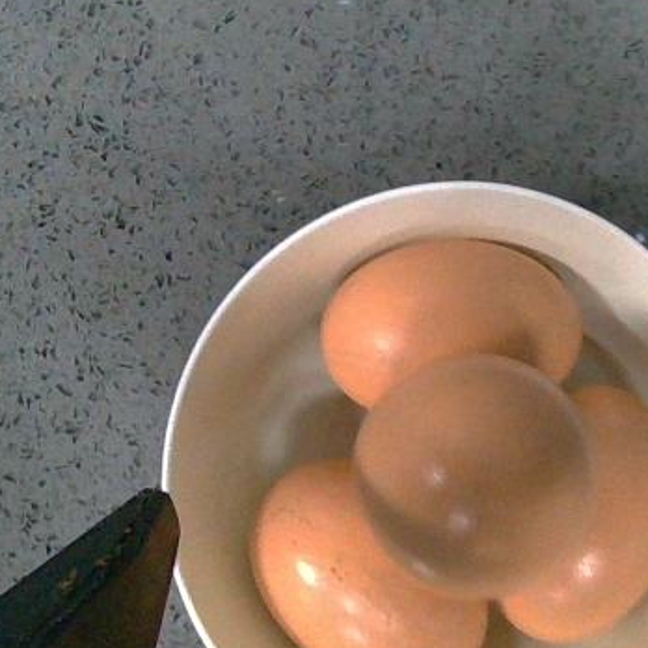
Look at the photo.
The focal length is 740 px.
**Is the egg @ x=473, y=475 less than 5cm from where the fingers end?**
Yes.

